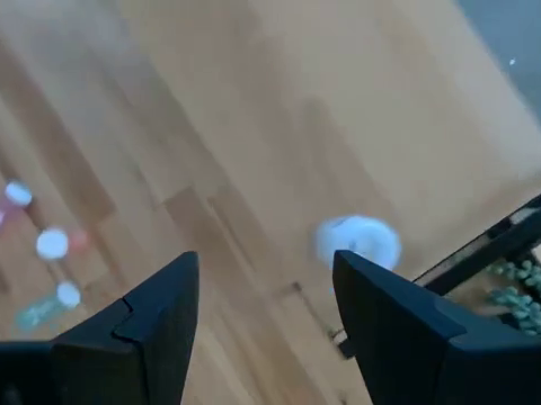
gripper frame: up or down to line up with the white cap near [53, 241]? Down.
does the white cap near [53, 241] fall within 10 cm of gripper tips No.
